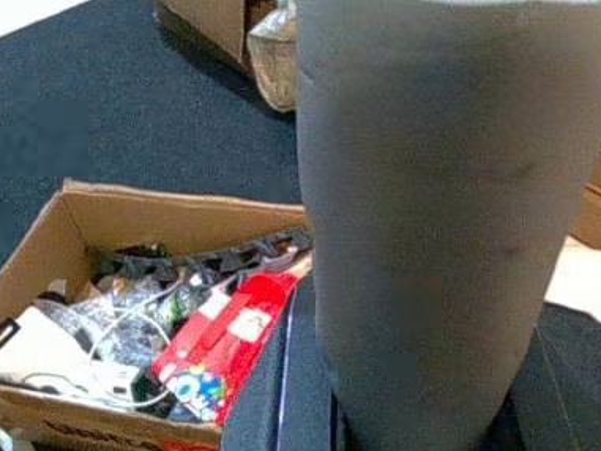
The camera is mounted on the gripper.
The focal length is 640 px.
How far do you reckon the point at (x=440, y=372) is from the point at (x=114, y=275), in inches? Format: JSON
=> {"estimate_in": 38.5}
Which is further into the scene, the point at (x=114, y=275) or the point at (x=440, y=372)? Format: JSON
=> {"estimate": "point at (x=114, y=275)"}
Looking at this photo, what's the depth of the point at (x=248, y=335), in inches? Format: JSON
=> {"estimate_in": 31.2}
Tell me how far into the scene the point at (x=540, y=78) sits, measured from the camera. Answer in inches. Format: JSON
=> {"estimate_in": 2.3}
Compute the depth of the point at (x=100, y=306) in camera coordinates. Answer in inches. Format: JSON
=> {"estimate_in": 35.2}
